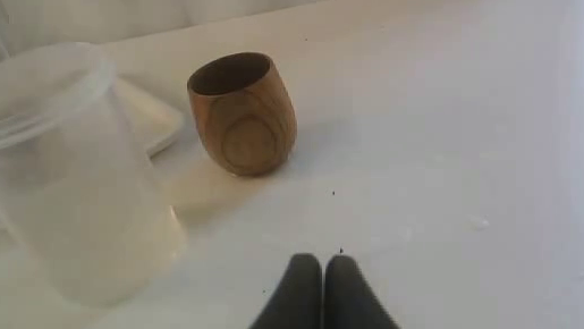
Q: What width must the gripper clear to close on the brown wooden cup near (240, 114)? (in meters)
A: About 0.079 m.
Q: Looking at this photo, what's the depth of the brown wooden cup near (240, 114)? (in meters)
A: The camera is 0.424 m from the brown wooden cup near (240, 114).
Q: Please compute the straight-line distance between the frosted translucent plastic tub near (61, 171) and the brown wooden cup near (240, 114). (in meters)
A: The distance is about 0.139 m.
